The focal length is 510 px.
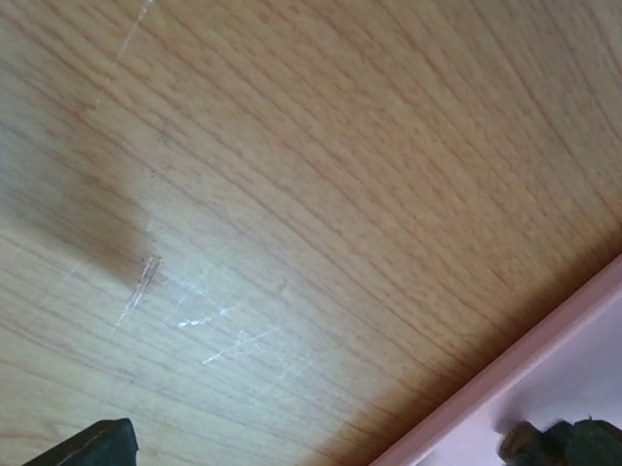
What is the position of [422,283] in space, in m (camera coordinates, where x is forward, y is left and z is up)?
(0.134, -0.030, -0.013)

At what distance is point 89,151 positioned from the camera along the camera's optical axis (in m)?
0.100

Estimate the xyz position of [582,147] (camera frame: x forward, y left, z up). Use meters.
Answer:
(0.124, -0.067, 0.021)

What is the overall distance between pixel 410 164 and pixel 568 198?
0.048 m

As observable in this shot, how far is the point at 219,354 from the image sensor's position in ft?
0.428

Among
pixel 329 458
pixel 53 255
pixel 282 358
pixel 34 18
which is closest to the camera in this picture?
pixel 34 18

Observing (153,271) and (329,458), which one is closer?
(153,271)

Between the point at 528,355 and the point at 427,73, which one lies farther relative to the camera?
the point at 528,355

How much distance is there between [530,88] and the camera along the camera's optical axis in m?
0.113

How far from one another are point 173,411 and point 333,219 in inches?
2.70

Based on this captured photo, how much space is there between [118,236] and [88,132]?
22 millimetres

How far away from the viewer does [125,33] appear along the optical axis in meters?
0.091

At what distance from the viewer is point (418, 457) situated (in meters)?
0.147

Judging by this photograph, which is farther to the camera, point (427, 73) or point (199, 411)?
point (199, 411)

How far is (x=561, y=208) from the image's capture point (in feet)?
0.433

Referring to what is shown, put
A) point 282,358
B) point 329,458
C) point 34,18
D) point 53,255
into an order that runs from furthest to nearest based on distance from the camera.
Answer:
point 329,458
point 282,358
point 53,255
point 34,18

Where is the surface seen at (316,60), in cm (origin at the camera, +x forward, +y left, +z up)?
(10.0, -0.1, 3.3)

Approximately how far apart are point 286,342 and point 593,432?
7.6cm

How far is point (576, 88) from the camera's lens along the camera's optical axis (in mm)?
115

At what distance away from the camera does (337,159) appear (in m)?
0.111

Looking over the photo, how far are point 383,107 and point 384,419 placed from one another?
0.100m

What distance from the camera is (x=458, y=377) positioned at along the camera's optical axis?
15.7 cm

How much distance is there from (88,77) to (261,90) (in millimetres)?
30
